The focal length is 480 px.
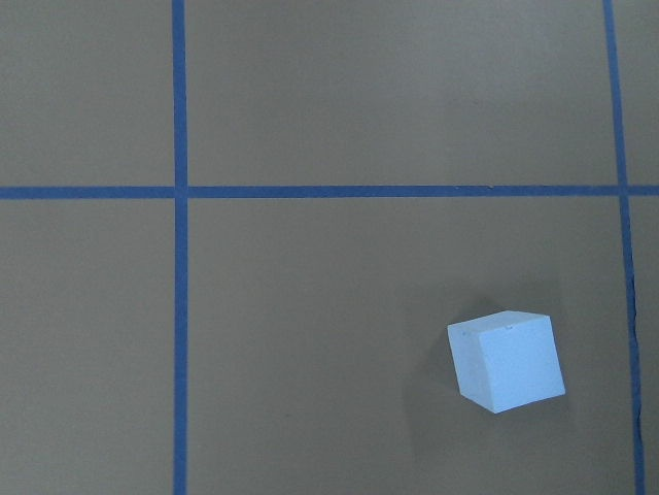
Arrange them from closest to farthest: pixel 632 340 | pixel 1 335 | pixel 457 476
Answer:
pixel 1 335 → pixel 457 476 → pixel 632 340

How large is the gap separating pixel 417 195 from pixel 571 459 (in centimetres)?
27.3

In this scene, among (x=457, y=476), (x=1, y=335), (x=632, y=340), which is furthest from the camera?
(x=632, y=340)

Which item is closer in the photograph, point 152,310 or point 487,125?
point 152,310

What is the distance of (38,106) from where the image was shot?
37.2cm

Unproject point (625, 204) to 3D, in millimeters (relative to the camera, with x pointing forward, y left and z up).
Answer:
(448, -278, 42)

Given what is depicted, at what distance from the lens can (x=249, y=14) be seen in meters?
0.40

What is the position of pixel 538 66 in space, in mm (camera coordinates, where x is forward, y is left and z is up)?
(441, -193, 169)

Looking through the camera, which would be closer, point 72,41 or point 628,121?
point 72,41

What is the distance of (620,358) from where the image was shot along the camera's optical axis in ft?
1.44

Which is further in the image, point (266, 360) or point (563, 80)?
point (563, 80)

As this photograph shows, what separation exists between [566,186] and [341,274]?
8.89 inches

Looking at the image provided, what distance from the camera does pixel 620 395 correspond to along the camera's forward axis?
0.44m

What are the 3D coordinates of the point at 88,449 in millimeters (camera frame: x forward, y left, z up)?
(364, 184, -152)

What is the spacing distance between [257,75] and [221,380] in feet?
0.82

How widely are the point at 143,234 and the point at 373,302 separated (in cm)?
19.5

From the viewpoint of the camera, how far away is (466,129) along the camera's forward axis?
42.7 cm

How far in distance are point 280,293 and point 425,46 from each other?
0.827 ft

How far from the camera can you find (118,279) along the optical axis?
37.4cm

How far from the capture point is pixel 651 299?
44.6 centimetres

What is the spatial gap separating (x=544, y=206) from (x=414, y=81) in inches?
6.40

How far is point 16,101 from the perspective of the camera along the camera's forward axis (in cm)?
37.0

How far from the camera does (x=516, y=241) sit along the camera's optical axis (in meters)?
0.43
